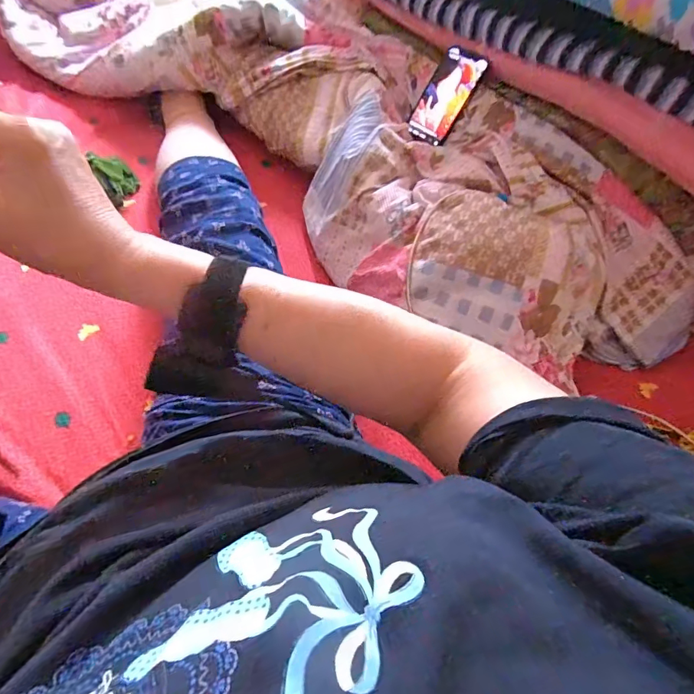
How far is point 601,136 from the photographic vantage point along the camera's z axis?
57.3 centimetres

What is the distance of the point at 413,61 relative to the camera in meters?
0.689

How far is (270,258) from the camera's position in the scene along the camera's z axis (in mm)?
538

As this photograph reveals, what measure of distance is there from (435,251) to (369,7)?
467mm

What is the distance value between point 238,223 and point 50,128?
0.983 feet

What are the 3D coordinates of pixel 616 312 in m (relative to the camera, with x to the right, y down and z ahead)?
(0.343, -0.044, 0.564)

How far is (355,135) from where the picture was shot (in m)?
0.597

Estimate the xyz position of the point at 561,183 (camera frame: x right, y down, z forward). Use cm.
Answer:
(27.5, -20.9, 56.8)

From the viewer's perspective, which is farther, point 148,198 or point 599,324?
point 148,198

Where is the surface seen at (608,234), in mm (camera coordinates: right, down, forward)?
(332, -143, 563)

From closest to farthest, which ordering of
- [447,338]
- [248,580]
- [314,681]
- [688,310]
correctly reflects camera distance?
[314,681] → [248,580] → [447,338] → [688,310]

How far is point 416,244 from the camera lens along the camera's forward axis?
0.548 m

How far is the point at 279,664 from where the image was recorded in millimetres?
136

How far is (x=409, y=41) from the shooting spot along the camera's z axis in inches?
27.28

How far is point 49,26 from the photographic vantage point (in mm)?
819

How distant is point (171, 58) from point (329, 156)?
316mm

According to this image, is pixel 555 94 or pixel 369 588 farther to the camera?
pixel 555 94

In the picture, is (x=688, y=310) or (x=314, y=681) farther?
(x=688, y=310)

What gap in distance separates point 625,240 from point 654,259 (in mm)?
44

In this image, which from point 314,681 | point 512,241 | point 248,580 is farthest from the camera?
point 512,241

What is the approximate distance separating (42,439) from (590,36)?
30.72 inches

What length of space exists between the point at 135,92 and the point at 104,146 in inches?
4.21

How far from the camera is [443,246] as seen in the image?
0.527 meters
